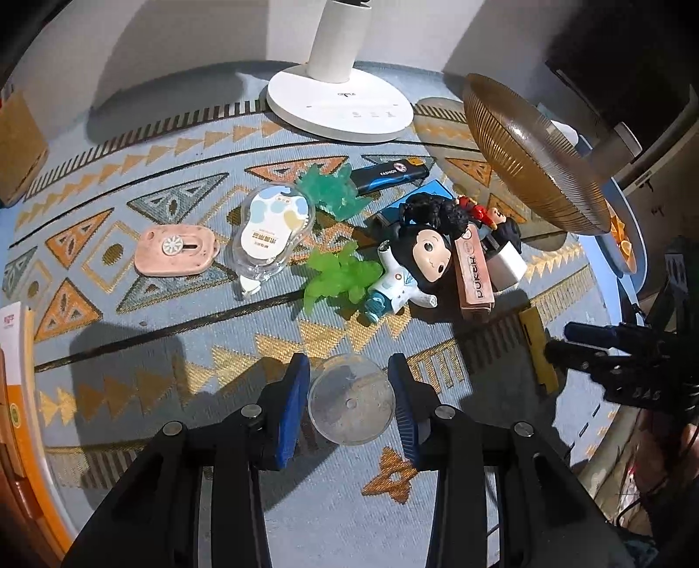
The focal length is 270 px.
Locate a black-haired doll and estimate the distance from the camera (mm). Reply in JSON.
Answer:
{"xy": [420, 261], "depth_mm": 149}

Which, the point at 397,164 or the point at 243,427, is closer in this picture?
the point at 243,427

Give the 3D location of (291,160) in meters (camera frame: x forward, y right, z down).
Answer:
(0.196, -0.045, -0.106)

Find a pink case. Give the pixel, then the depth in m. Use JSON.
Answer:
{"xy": [175, 250], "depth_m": 0.138}

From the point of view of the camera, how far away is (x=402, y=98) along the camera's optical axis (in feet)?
0.81

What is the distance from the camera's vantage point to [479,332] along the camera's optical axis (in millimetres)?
184

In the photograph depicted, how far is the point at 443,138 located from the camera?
26.6 cm

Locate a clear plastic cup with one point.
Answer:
(351, 400)

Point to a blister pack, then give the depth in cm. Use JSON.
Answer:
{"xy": [271, 231], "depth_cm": 15.2}

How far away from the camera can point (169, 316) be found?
0.14 metres

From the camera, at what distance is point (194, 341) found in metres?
0.13

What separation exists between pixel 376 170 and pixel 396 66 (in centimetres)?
25.6

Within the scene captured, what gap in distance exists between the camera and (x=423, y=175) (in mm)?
217

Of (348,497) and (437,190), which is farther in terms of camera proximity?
(437,190)

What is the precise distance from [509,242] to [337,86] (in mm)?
234

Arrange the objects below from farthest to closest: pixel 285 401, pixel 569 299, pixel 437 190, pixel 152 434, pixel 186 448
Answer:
pixel 569 299 → pixel 437 190 → pixel 152 434 → pixel 285 401 → pixel 186 448

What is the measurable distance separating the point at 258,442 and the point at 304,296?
0.10 m

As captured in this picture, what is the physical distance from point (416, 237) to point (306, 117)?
0.487 ft

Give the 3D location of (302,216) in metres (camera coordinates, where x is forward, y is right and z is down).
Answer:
(0.162, -0.027, -0.047)

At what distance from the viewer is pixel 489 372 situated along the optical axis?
17.4 cm

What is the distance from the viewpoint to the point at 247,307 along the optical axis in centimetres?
14.9
